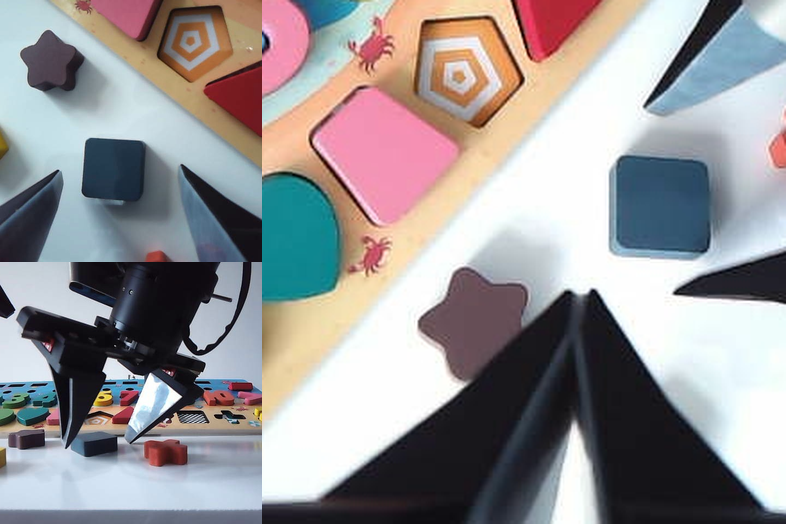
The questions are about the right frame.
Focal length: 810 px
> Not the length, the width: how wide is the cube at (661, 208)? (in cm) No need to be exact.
3
